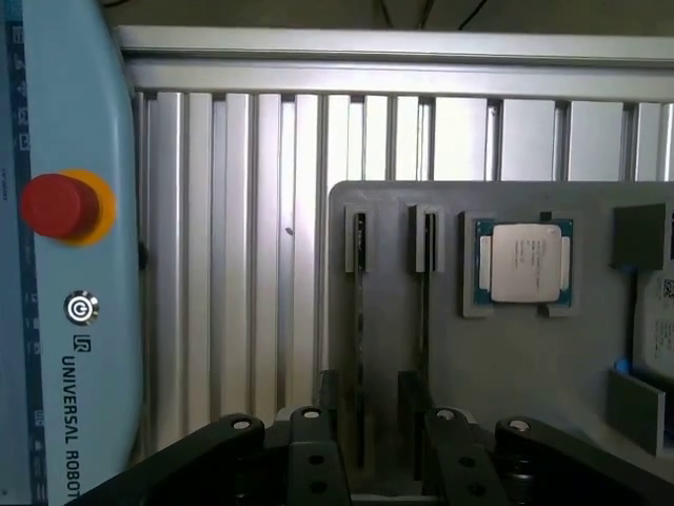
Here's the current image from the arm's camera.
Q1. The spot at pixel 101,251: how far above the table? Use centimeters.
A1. 4.4 cm.

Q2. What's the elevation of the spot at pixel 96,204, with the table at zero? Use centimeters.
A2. 5.1 cm.

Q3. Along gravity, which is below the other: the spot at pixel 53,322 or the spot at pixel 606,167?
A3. The spot at pixel 606,167.

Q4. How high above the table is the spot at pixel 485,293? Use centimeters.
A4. 2.1 cm.

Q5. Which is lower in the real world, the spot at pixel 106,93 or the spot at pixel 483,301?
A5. The spot at pixel 483,301.

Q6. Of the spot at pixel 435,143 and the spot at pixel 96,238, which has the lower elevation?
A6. The spot at pixel 435,143.

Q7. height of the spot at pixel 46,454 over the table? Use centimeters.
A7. 4.3 cm.

